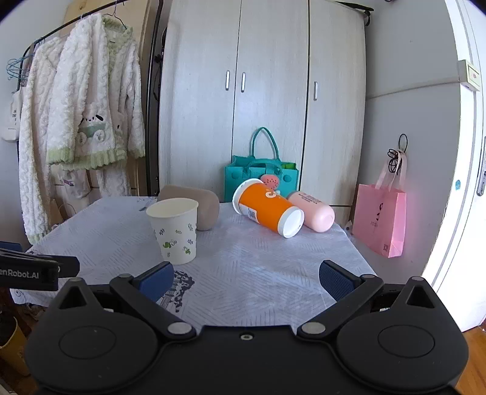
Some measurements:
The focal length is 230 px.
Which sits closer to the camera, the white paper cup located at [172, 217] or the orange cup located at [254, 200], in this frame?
white paper cup

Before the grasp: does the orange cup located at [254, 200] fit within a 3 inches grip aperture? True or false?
true

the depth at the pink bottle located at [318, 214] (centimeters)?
42.0

